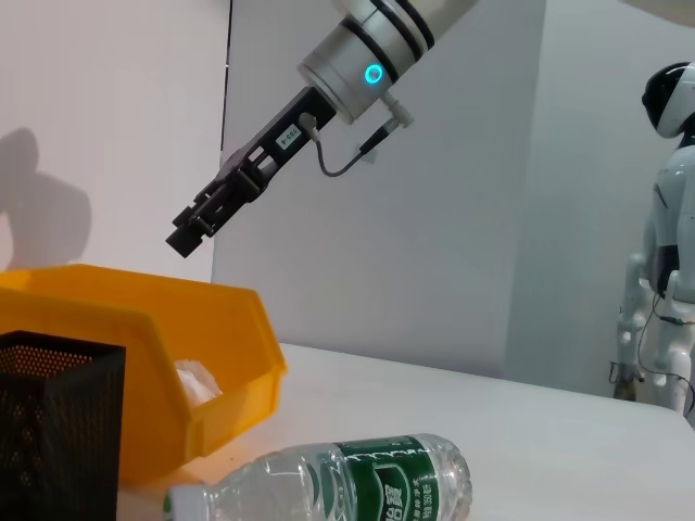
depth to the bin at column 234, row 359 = 0.536 metres
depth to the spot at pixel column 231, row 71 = 0.886 metres
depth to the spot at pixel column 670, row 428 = 0.675 metres
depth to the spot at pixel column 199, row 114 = 0.831 metres
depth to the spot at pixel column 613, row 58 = 2.515 metres
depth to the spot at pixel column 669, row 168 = 1.861 metres
